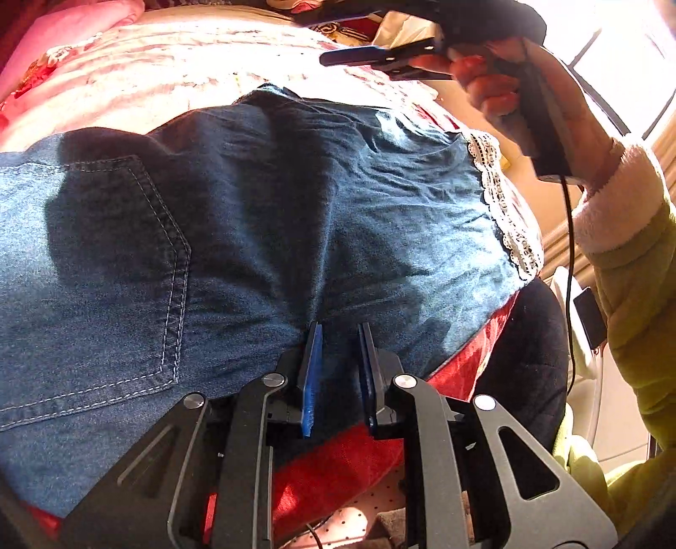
Tell me the distance between the camera and the denim pants seen at (237, 236). (in metres) -> 0.101
Of the point at (533, 194) and the point at (331, 390), which is a longer way from the camera? -> point at (533, 194)
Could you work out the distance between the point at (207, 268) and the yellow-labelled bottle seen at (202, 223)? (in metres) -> Not visible.
